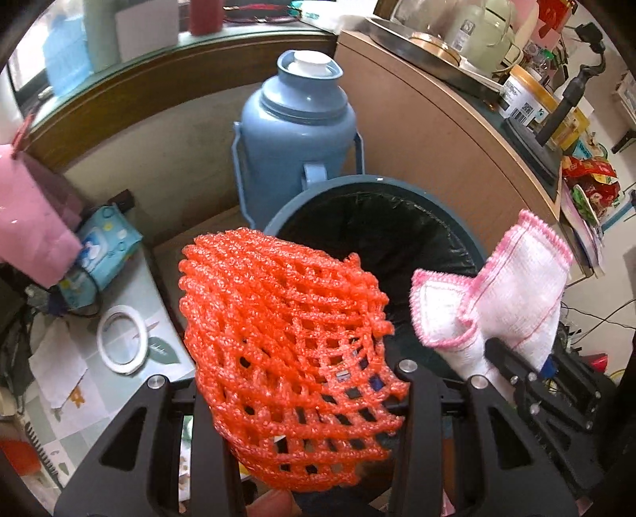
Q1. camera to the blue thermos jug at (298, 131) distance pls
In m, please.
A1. 0.234 metres or so.

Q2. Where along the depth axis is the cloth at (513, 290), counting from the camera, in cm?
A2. Looks like 11.6 centimetres.

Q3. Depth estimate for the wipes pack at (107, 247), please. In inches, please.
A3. It's about 10.5 inches away.

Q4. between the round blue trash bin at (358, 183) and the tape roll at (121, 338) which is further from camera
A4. The tape roll, it's more distant.

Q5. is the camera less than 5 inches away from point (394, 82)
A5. No

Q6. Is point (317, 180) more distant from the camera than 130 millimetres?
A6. Yes

